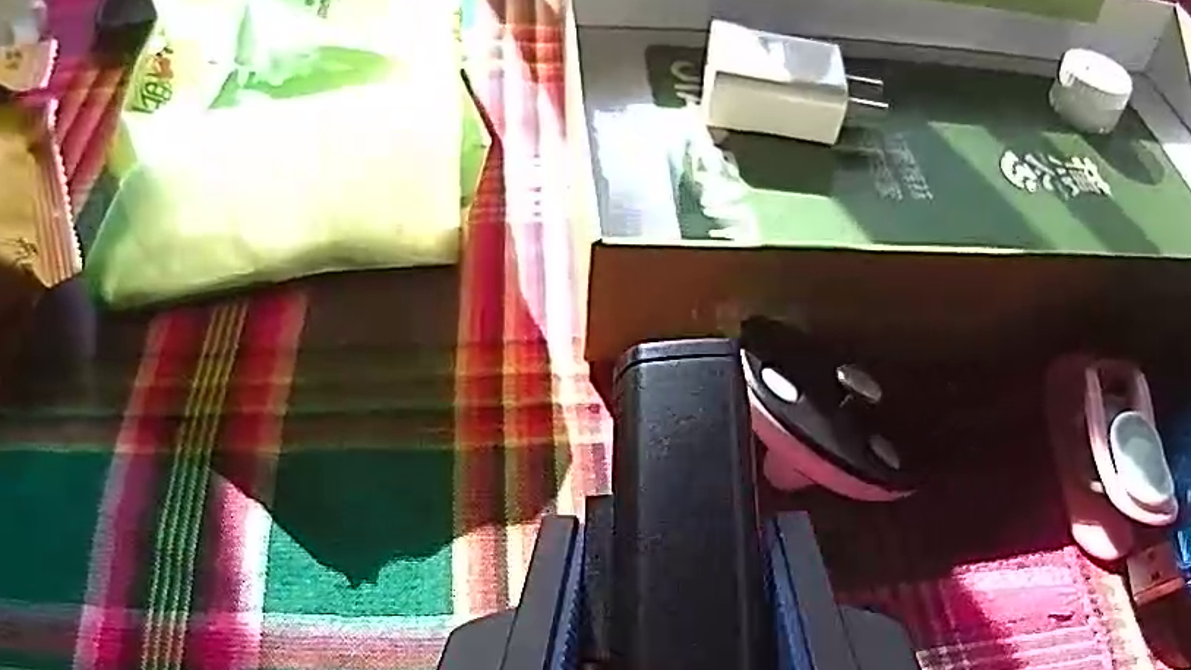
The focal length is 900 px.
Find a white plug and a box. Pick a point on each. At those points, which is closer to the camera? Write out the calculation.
White plug: pixel (777, 84), depth ≈ 24.8 cm
Box: pixel (979, 281), depth ≈ 19.0 cm
Depths: 19.0 < 24.8
Closer: box
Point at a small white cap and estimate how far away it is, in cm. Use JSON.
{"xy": [1092, 87], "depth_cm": 28.0}
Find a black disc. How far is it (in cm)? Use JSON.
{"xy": [825, 420], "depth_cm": 16.8}
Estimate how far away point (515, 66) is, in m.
0.274
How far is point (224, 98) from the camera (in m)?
0.165
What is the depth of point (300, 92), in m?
0.171
